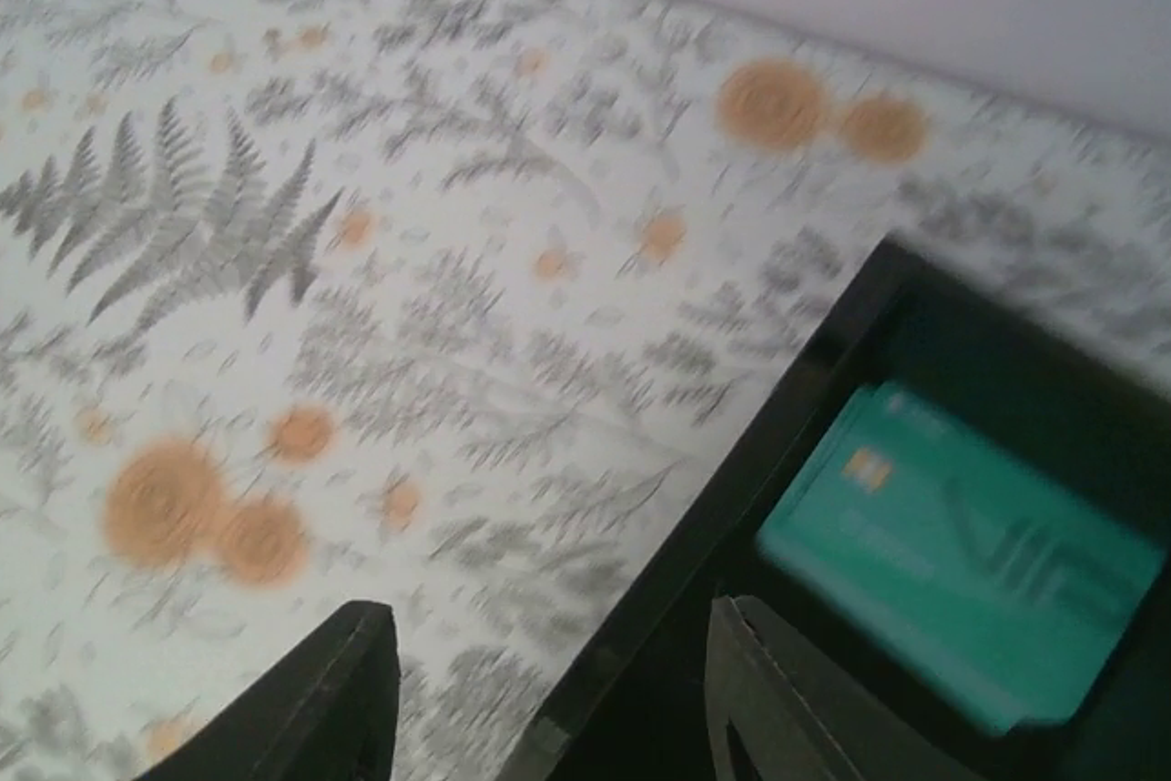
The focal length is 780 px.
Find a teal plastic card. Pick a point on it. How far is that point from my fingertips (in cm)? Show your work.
Where the fingertips would meet: pixel (561, 642), depth ≈ 9.5 cm
Teal plastic card: pixel (964, 581), depth ≈ 21.5 cm
Ahead = object depth - fingertip depth = 21.5 - 9.5 = 12.0 cm
Right of the fingertips ≈ 11.4 cm
Down from the fingertips ≈ 2.6 cm
Total distance = √(ahead² + right² + down²) = √(12.0² + 11.4² + 2.6²) = 16.8 cm
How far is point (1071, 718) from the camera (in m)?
0.202
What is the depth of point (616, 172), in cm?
29.1
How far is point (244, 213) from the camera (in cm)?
30.9
